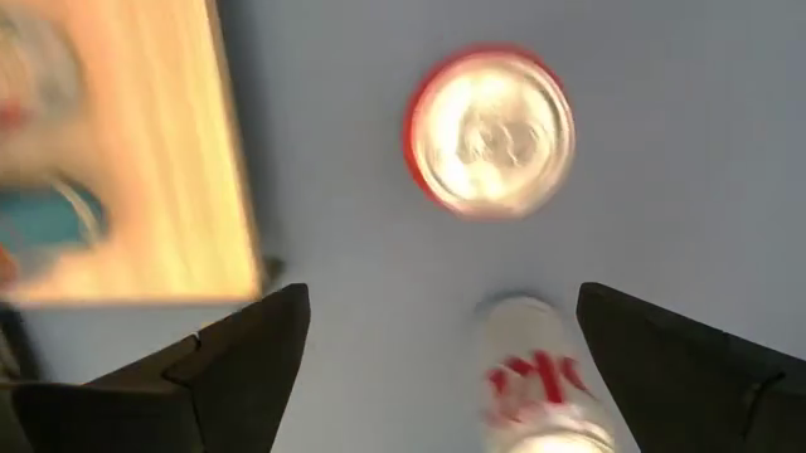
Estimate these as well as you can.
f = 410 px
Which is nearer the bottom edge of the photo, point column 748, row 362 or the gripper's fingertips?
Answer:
Point column 748, row 362 is nearer the bottom of the photo than the gripper's fingertips.
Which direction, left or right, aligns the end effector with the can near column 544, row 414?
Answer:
The can near column 544, row 414? right.
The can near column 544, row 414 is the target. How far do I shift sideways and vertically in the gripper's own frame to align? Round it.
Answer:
Move 6cm right and 9cm down.
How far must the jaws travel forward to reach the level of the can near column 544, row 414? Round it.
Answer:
About 5cm along the axis.
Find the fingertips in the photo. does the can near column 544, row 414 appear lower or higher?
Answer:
In the photo, the can near column 544, row 414 appears lower than the fingertips.
